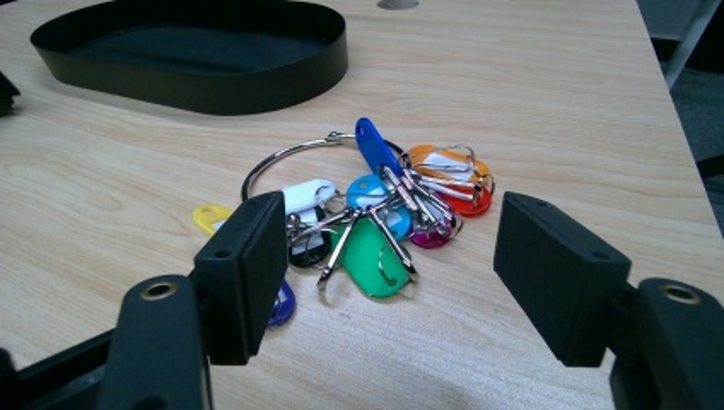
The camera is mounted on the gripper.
Query: How far does the surface at (448, 296) lie from the point of view of this shot? (Unit: meters) Leave out the unit.
Result: 0.15
Query: Checking: how far is the surface at (72, 219) from my camera right now? (Unit: meters) Leave out the unit.
Result: 0.19
Query: Need depth of the surface at (523, 390) from the camera. (Unit: meters) Leave out the unit.
Result: 0.12
Query: How much distance separates the camera from the surface at (538, 86)? (Unit: meters) Leave out the unit.
Result: 0.27
Query: I want to know how far the surface at (347, 299) is from the camera. (Unit: meters) Leave out the unit.
Result: 0.15
Query: Tell me which of the surface at (507, 251) and the surface at (455, 222) sits nearer to the lens.
Result: surface at (507, 251)
Query: Determine the distance from the surface at (455, 222) to the surface at (523, 390). (Unit: meters) Leave out the unit.
Result: 0.07
